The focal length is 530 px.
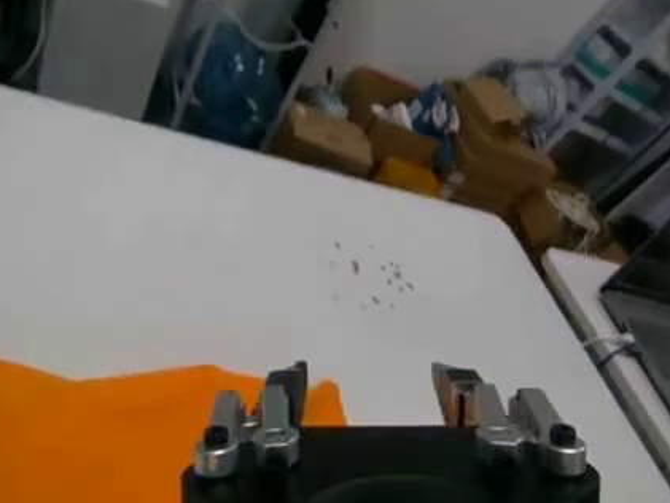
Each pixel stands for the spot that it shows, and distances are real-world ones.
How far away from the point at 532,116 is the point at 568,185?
50.4 centimetres

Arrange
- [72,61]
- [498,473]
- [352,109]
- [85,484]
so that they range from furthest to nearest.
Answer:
1. [352,109]
2. [72,61]
3. [85,484]
4. [498,473]

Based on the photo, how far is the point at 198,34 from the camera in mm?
1649

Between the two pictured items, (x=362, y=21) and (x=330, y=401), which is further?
(x=362, y=21)

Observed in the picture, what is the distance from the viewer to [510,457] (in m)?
0.16

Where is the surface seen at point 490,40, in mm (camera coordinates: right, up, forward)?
(681, 917, 2259)

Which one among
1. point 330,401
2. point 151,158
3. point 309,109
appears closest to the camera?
point 330,401

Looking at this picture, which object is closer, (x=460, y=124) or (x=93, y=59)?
(x=93, y=59)

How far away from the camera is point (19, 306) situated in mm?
338

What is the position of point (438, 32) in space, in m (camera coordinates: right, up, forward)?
(0.432, 0.909, 2.163)

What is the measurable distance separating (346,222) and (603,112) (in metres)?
2.31

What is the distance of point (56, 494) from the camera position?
0.28 m

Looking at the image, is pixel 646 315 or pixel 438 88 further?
pixel 438 88

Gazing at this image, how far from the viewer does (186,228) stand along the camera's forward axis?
0.46 m

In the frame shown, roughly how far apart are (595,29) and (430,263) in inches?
87.89

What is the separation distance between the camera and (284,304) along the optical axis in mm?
455

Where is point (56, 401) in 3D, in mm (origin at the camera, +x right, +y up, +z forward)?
(-164, -89, 310)

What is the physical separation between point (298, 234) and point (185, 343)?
0.595 ft

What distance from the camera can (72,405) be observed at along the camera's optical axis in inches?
12.30

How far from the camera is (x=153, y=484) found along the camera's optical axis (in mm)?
307

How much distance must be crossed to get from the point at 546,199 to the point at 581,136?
417 mm

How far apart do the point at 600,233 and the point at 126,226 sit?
7.966ft

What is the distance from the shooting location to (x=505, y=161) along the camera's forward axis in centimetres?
217.4
